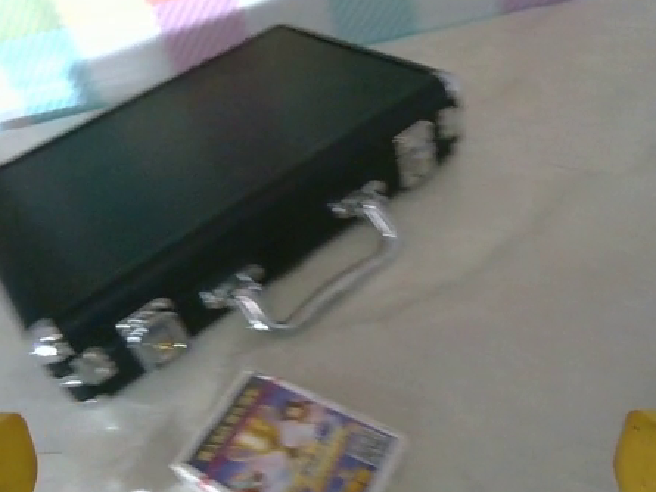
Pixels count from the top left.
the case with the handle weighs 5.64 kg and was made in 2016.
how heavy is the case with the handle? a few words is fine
5.64 kg
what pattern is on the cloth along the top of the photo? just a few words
pastel coloured checks
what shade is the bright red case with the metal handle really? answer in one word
black
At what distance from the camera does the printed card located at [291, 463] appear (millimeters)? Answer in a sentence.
I'd estimate 251 mm.
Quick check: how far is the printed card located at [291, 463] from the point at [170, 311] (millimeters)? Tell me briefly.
About 102 mm apart.
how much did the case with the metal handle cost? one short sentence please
i can't tell its price from the photo.
